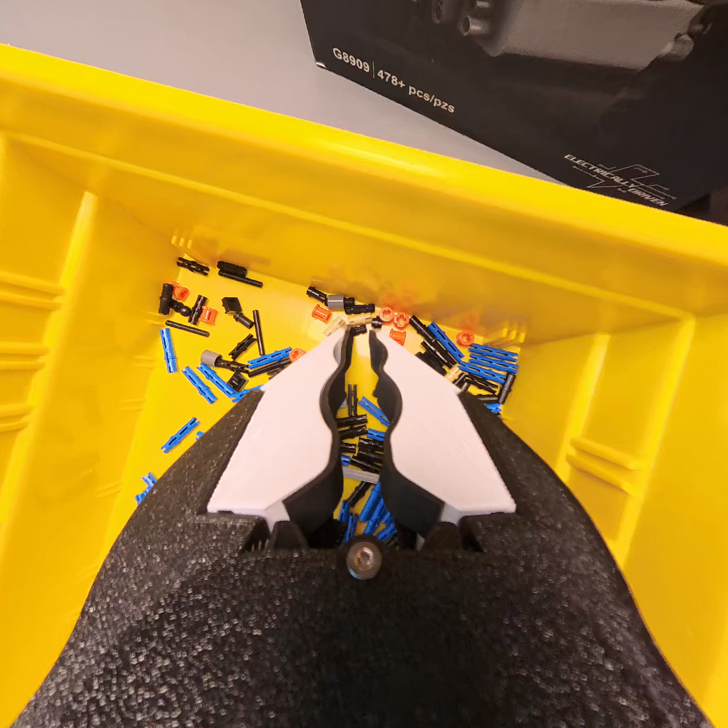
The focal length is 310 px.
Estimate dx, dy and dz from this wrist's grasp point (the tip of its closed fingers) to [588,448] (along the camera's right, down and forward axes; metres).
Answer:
(0.071, 0.041, -0.056)

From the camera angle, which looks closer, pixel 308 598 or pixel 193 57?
pixel 308 598

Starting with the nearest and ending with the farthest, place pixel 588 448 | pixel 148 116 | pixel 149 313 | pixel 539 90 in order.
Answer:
pixel 148 116, pixel 588 448, pixel 539 90, pixel 149 313

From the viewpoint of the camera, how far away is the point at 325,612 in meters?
0.046

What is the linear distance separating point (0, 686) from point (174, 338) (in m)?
0.165

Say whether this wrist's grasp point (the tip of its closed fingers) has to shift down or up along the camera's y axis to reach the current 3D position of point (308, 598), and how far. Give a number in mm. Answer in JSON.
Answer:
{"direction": "down", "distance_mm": 51}

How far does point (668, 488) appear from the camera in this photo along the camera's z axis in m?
0.074

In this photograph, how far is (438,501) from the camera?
0.065 metres

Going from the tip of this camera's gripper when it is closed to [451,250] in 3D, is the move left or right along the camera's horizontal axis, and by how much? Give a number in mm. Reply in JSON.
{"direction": "right", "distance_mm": 24}

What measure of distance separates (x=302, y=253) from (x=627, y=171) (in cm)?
14.3

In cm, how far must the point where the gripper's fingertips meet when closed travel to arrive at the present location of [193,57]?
17.7

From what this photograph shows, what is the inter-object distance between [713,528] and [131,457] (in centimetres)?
22.1

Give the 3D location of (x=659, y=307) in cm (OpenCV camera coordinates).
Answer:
(7.7, -1.5, 8.0)

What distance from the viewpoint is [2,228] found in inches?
3.73

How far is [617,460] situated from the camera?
0.086 m

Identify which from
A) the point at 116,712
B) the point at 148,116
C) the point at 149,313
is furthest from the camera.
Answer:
the point at 149,313

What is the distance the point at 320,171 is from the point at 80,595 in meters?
0.229

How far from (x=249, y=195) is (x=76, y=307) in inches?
3.58

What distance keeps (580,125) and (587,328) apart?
3.36 inches

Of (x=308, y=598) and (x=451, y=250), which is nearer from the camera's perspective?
(x=308, y=598)

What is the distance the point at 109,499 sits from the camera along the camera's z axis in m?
0.158

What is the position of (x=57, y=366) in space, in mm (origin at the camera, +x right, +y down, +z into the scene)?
(-119, 1, 119)

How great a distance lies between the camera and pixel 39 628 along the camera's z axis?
0.141m

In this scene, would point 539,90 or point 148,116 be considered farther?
point 539,90

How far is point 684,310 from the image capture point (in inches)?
3.04

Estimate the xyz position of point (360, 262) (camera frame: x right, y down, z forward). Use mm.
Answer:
(-1, -36, 108)

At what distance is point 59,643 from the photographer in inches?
6.01
